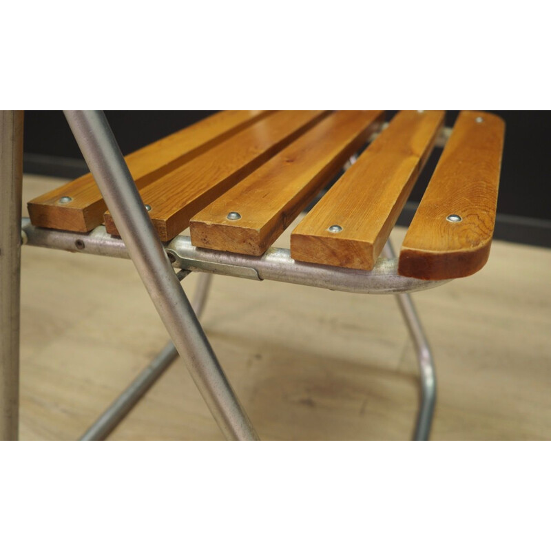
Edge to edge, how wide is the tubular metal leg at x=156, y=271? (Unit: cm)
My estimate is 2.4 centimeters.

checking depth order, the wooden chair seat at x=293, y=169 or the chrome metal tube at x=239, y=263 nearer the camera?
The chrome metal tube is closest.

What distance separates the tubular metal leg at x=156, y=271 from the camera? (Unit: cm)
It's about 71.3 centimeters away.

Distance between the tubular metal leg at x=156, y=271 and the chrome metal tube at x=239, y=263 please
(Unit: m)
The distance is about 0.062 meters.

